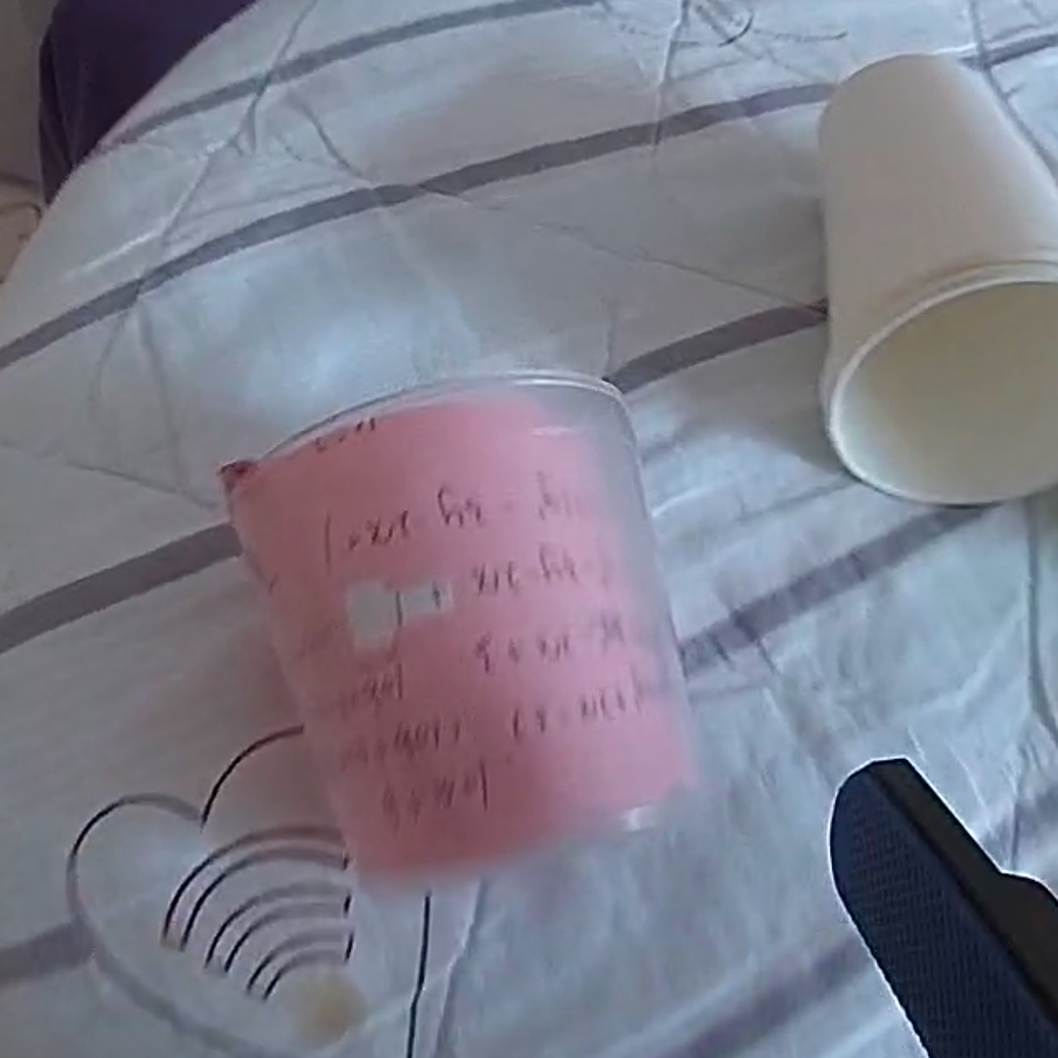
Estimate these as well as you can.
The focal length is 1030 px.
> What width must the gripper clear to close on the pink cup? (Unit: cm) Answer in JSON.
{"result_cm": 5.9}
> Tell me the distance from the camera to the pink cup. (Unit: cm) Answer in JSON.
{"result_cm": 14.1}
